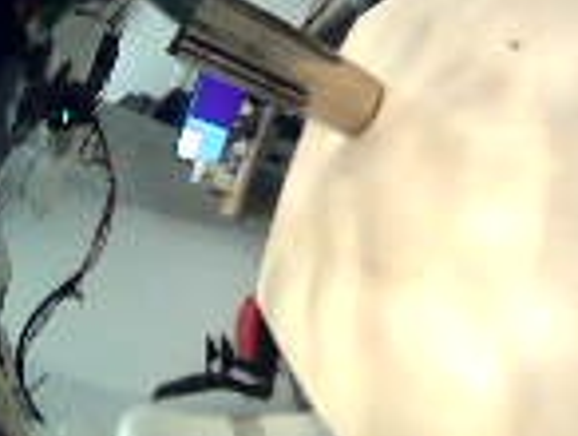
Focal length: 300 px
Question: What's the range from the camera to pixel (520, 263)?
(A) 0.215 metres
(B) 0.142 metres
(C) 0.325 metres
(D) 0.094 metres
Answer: B

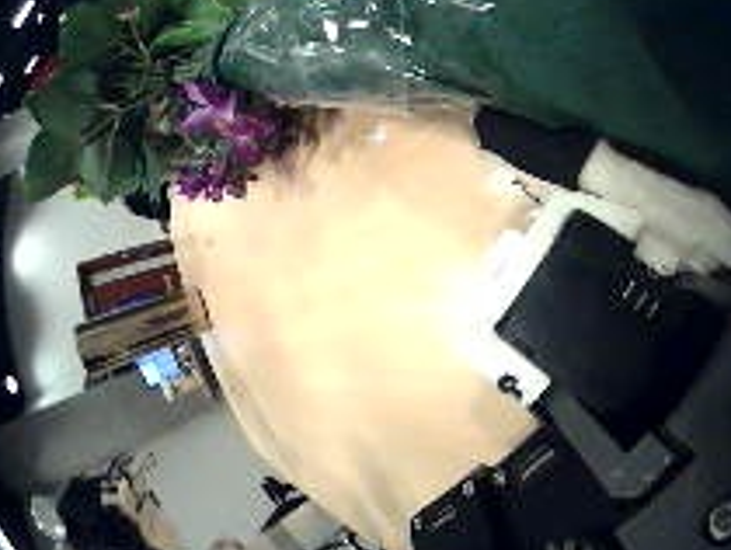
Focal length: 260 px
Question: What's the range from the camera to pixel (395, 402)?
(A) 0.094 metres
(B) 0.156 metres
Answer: B

